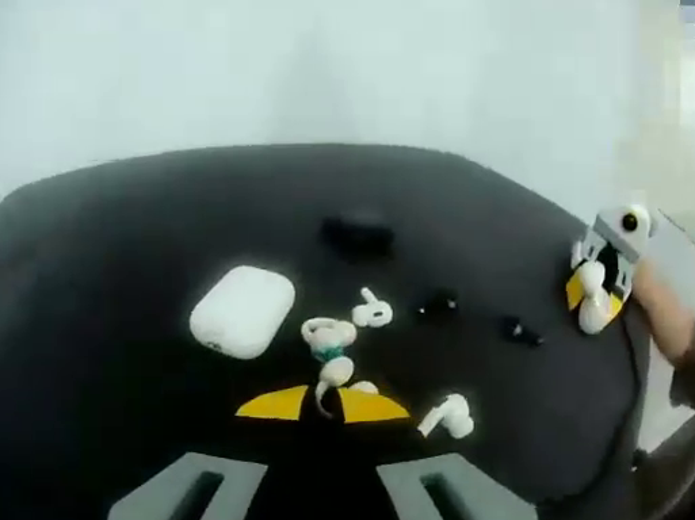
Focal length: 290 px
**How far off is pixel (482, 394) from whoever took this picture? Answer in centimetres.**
The camera is 13.3cm from pixel (482, 394).

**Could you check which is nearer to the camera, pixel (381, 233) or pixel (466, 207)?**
Pretty sure it's pixel (381, 233).

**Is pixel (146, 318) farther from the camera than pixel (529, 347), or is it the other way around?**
I think pixel (529, 347).

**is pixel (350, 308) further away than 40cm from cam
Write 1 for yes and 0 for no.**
0

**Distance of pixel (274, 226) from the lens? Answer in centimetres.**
Roughly 24.4cm from the viewpoint.

